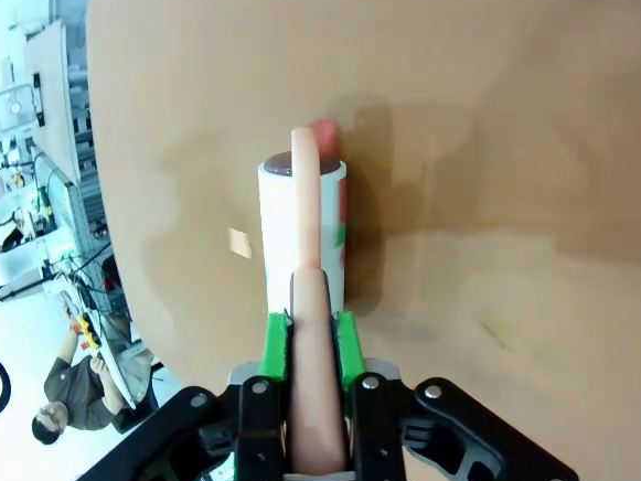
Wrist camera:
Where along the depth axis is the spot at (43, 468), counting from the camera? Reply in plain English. From the viewpoint of this photo, the spot at (43, 468) is 233.8 centimeters away.
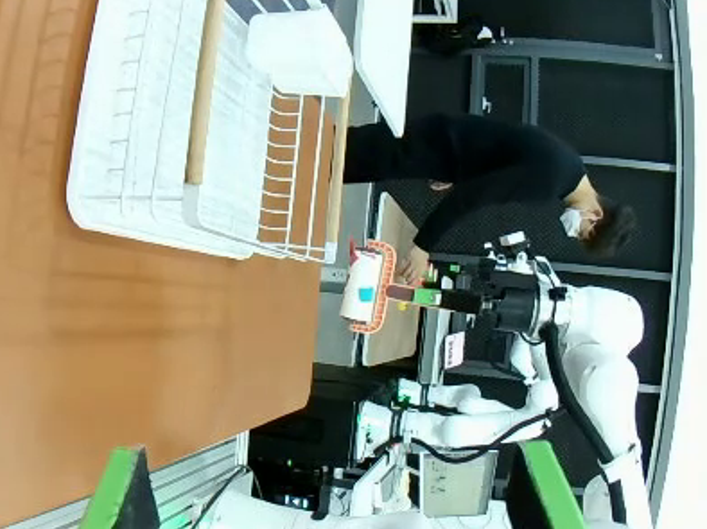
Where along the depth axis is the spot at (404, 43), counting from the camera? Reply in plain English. From the viewpoint of this photo, the spot at (404, 43) is 167.0 centimeters away.
